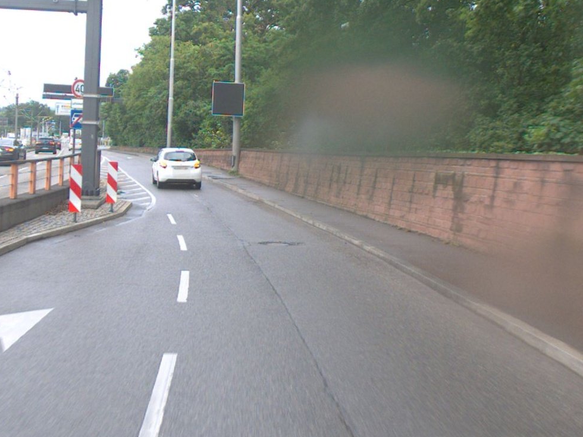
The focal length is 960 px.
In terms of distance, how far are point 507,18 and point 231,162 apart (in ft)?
95.0

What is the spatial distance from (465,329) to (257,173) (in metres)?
30.2

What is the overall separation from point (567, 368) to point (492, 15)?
12.9m

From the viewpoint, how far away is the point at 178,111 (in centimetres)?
7431

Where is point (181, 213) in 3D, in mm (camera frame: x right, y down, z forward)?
(-3066, -123, 26826)

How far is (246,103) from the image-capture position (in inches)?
1747

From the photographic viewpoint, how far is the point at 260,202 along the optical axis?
3144 centimetres

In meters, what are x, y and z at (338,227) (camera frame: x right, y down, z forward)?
(1.08, 0.19, 22.42)

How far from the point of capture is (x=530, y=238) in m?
14.7

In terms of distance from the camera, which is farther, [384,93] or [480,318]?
[384,93]

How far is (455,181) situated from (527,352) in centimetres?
966

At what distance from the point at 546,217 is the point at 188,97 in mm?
66960

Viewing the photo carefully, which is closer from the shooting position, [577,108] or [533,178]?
[533,178]

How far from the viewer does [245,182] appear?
3961cm

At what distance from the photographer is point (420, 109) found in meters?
25.7

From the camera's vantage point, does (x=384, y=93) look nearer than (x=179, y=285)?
No

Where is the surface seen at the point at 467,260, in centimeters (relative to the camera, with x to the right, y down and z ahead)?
(300, 68, 1653)

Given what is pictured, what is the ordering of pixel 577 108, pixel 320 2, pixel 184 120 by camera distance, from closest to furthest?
pixel 577 108
pixel 320 2
pixel 184 120

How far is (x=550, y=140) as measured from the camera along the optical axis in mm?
16500

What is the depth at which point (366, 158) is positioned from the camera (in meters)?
25.1

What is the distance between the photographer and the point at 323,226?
899 inches

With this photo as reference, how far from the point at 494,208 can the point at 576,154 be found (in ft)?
5.34

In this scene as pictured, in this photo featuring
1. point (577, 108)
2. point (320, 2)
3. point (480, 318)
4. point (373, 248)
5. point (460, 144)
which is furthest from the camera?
point (320, 2)
